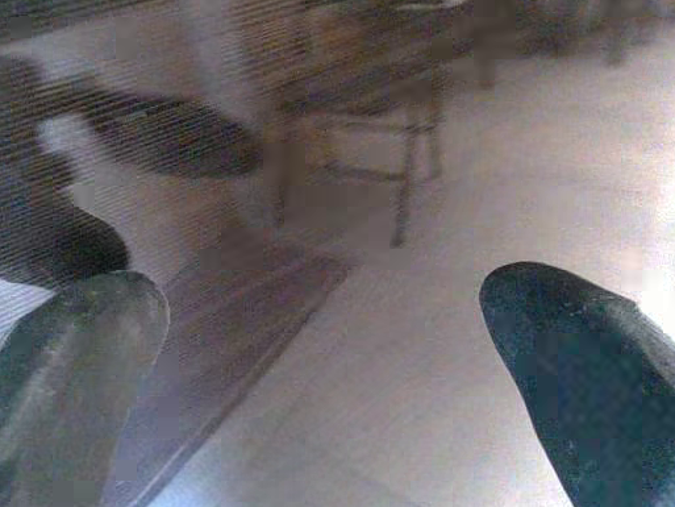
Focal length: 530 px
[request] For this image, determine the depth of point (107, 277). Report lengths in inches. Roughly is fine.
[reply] About 3 in from the camera.
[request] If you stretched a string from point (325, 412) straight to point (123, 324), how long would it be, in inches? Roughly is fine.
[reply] About 31 in, straight-line.
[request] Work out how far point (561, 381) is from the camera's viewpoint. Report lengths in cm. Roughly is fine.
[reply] Depth: 8 cm.
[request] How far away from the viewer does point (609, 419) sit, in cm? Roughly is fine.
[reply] 7 cm, roughly.
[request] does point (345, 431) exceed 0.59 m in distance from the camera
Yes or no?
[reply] Yes
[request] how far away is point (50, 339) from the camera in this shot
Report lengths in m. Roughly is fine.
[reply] Somewhere near 0.07 m.
